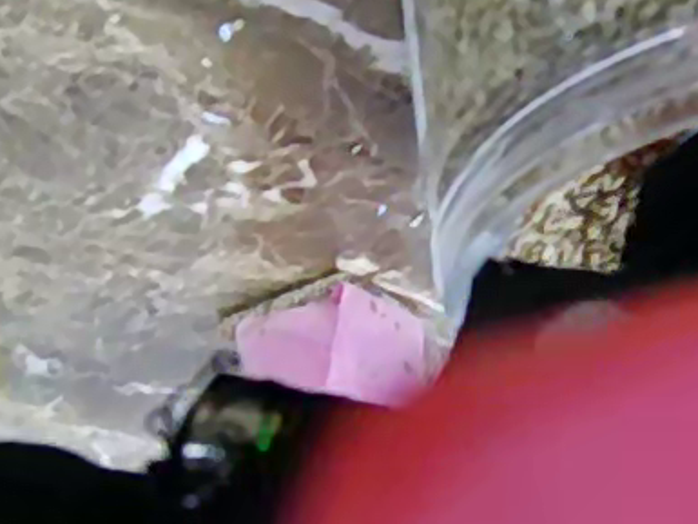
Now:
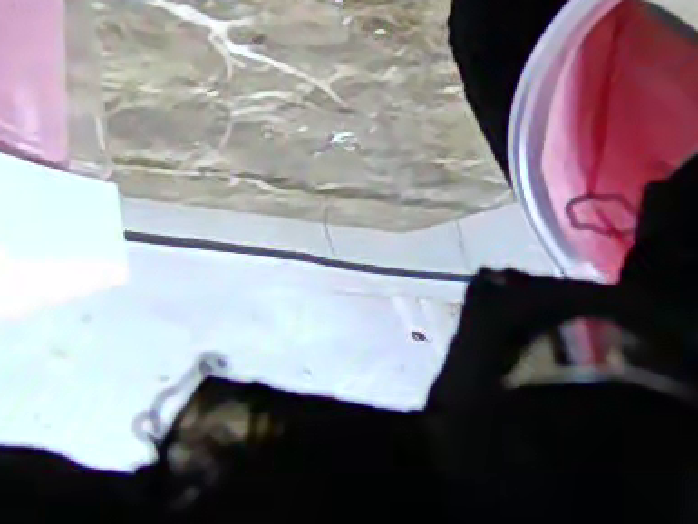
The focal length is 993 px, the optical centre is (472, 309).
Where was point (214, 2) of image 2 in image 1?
hidden
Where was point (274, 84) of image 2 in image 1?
hidden
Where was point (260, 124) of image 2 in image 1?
hidden
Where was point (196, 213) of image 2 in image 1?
out of view
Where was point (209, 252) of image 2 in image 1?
out of view
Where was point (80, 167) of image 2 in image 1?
out of view
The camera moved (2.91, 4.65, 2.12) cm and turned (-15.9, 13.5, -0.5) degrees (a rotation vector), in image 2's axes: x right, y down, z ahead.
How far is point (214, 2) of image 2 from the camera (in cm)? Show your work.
Match in image 1: hidden, so can't triangulate
Depth ≈ 41.3 cm
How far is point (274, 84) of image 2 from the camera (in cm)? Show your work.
Match in image 1: hidden, so can't triangulate
Depth ≈ 51.2 cm
